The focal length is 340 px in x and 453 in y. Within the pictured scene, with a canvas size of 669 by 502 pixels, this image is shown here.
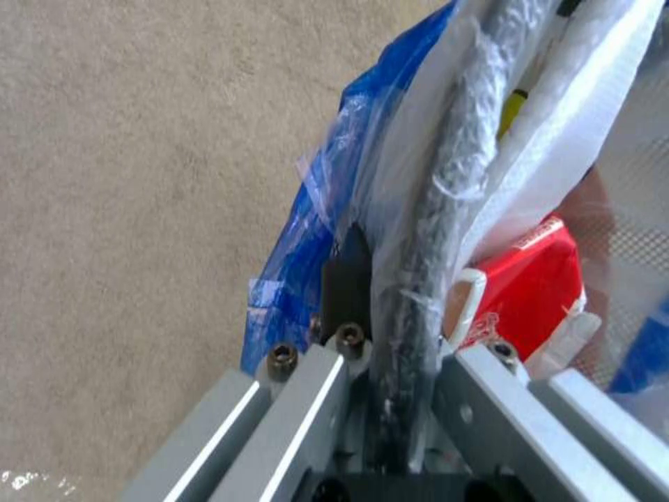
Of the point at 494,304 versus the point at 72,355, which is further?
the point at 72,355

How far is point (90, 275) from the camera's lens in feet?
1.167

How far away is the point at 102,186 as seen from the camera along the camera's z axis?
1.214ft

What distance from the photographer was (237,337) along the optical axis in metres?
0.421

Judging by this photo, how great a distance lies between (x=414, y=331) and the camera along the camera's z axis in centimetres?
8.3

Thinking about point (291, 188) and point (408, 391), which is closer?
point (408, 391)

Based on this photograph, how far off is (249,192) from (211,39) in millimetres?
161

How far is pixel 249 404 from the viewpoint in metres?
0.078

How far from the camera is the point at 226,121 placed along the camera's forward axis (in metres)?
0.447

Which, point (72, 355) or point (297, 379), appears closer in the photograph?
point (297, 379)

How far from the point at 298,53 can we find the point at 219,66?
4.88 inches

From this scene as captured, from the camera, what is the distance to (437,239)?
8.1cm

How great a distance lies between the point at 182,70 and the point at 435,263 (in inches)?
17.34

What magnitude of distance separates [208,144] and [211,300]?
0.489 feet

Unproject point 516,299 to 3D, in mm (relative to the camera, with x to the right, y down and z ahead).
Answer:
(93, 19, 172)

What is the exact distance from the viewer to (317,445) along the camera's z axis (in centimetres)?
7.6

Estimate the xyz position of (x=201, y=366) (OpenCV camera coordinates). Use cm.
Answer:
(-15.5, 10.3, 39.5)

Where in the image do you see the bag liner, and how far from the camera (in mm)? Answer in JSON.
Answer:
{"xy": [419, 231], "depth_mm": 82}
